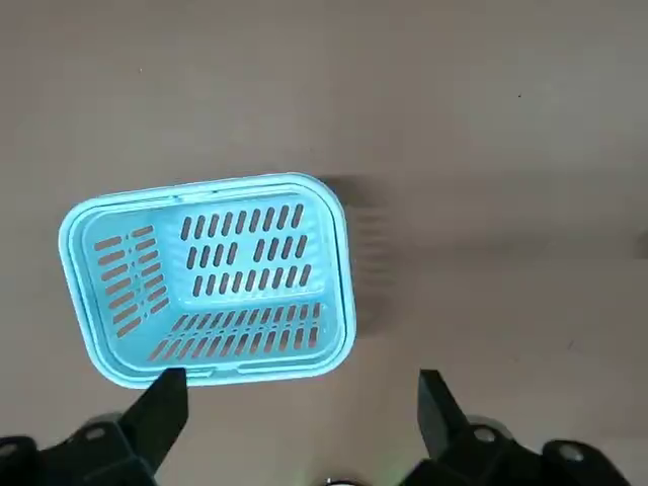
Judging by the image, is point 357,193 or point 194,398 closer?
point 357,193

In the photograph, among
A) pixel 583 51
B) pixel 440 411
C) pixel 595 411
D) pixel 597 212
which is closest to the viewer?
pixel 440 411

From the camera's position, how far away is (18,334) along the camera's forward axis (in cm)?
67.1

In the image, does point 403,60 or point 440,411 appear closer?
point 440,411

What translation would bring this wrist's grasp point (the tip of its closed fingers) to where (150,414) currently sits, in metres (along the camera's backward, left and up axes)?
(0.044, 0.042, 0.003)

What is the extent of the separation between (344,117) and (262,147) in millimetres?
127

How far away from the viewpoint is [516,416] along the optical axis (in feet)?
2.169

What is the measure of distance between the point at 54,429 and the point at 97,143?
1.738ft

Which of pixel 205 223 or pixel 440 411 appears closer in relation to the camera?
pixel 440 411

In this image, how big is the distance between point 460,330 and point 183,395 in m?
0.561

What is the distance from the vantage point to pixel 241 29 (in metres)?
0.543

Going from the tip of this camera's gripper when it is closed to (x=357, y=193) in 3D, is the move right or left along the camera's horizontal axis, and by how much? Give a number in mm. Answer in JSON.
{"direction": "right", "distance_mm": 56}

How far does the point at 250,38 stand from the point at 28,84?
337 mm

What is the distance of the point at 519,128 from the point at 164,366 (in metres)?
0.578

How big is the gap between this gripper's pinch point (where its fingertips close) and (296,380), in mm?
541

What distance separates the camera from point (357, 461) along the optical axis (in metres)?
0.697

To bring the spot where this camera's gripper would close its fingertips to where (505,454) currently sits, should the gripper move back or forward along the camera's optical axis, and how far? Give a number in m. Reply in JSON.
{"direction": "back", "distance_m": 0.066}

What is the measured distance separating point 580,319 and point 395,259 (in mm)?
310

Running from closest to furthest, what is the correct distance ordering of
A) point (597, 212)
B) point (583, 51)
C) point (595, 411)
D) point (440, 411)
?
1. point (440, 411)
2. point (583, 51)
3. point (597, 212)
4. point (595, 411)

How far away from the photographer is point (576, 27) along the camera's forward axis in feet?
1.711

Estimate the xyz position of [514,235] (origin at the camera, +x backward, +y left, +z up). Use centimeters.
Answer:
(-59.0, -28.5, 2.0)

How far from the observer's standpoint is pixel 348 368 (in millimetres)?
655

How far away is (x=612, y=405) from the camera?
2.125 feet

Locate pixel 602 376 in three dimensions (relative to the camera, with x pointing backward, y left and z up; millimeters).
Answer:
(-636, -453, -209)

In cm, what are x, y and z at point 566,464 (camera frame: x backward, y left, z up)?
(-8.5, -5.3, -4.7)

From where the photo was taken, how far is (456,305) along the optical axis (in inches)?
24.43

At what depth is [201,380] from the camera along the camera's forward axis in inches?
18.47
